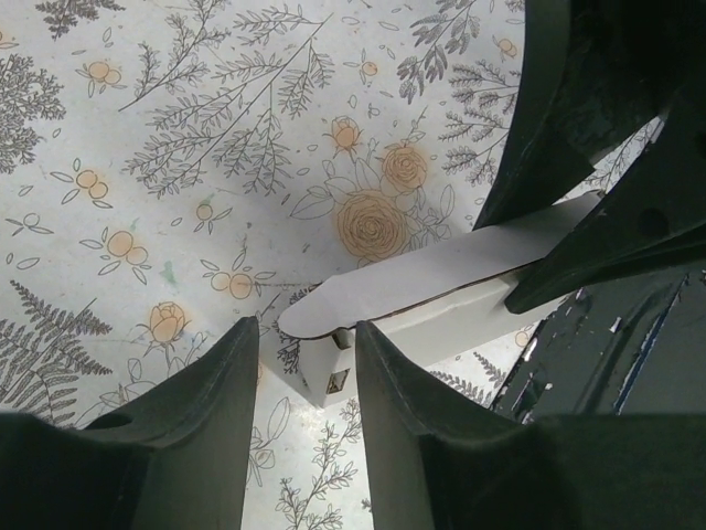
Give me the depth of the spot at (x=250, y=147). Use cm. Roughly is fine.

approx. 25 cm

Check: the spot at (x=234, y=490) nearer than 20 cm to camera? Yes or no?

yes

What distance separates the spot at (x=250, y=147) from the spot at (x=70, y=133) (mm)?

approx. 90 mm

